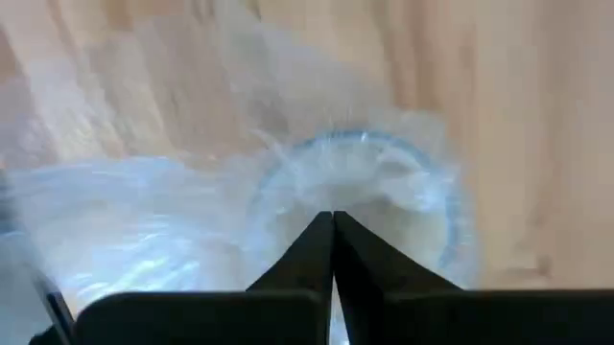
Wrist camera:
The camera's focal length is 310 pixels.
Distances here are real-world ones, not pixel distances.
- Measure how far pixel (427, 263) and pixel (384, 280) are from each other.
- roughly 19.7cm
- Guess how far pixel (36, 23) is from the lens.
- roughly 21.0cm
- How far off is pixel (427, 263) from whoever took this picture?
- roughly 23.6cm
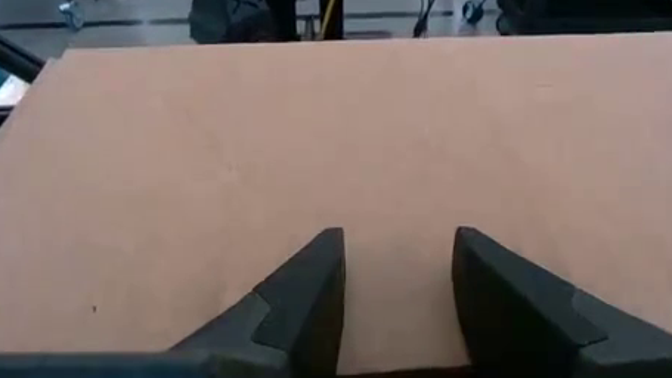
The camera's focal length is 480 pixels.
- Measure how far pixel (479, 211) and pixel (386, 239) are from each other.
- roughly 2.5cm
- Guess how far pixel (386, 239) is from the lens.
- roughly 11.2cm
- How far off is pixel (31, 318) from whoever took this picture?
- roughly 10.1cm
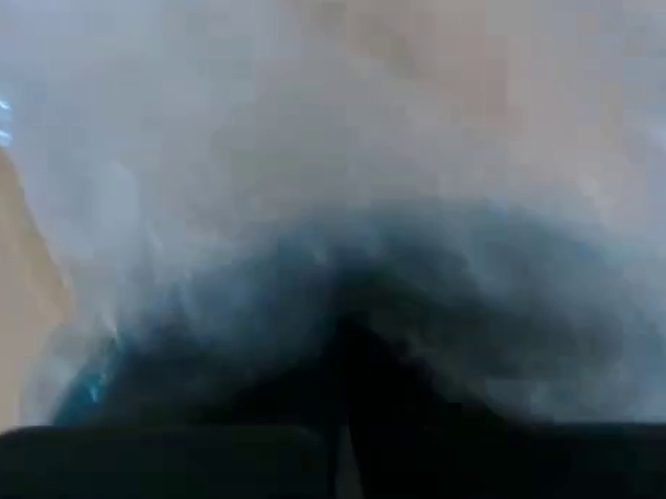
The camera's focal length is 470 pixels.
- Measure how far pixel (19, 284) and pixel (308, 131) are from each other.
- roughly 8.9cm
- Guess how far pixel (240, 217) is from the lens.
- roughly 13.3cm
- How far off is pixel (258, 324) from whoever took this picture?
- roughly 14.1cm
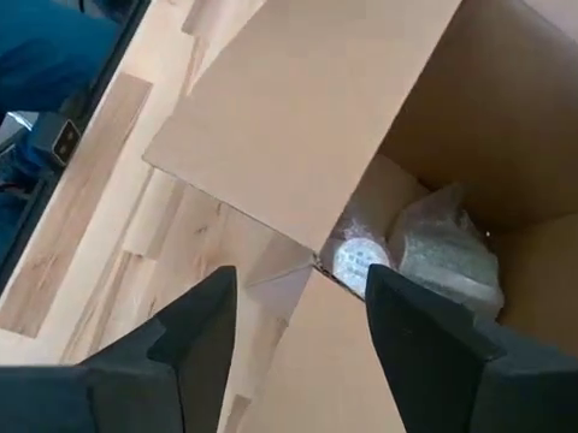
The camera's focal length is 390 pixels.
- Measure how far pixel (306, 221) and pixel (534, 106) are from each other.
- roughly 27.6cm
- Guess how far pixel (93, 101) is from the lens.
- roughly 46.9cm
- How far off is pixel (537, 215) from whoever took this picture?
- roughly 48.9cm
